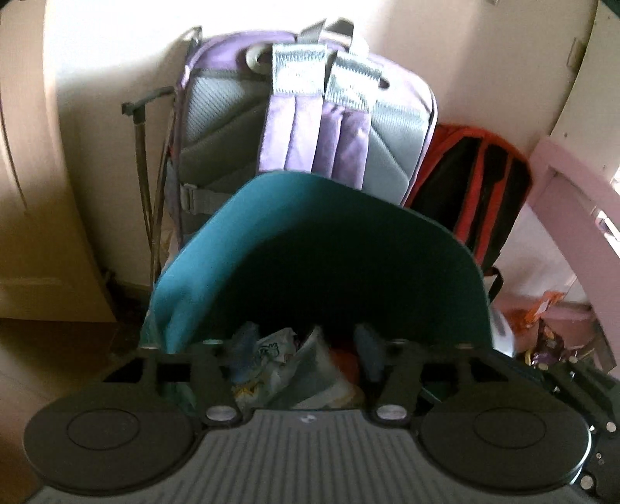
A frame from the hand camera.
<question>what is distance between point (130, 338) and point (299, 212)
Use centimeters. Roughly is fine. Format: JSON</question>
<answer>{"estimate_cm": 74}</answer>
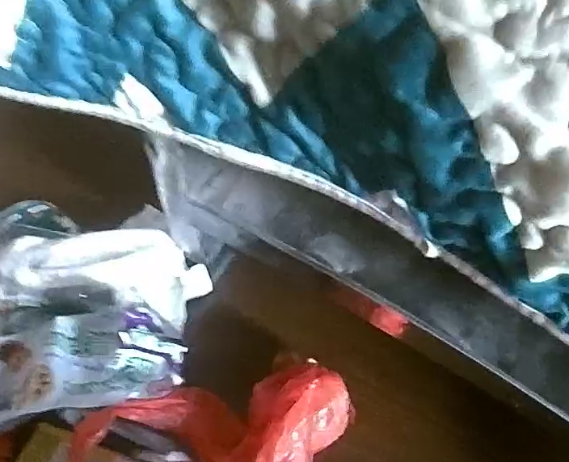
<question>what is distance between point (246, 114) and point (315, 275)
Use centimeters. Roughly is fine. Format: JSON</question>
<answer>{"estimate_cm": 14}</answer>
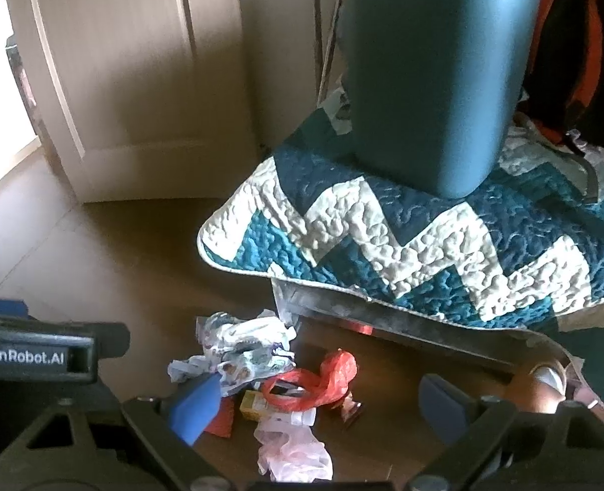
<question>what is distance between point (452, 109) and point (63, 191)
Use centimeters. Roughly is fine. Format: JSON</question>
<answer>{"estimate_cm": 163}</answer>
